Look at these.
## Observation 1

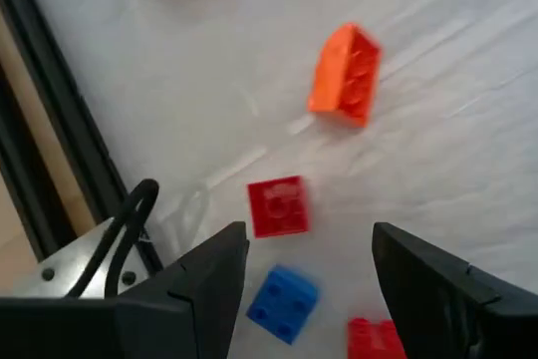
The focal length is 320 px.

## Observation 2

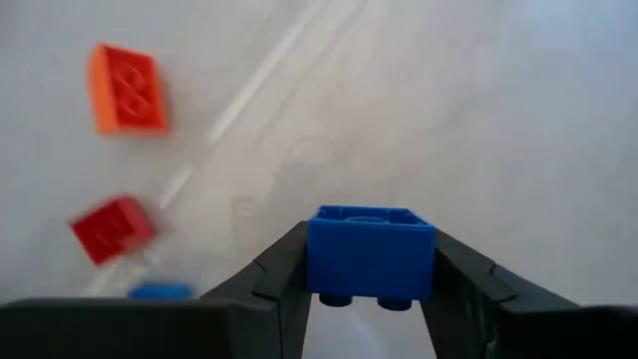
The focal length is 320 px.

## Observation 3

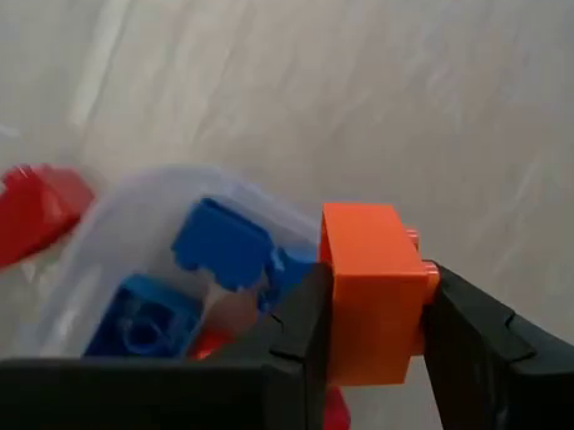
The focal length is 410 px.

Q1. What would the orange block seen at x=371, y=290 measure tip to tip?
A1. 1.6 inches

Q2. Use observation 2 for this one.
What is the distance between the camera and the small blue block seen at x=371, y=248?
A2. 3.1 inches

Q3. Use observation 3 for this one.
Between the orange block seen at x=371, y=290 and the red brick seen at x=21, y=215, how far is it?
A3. 4.7 inches

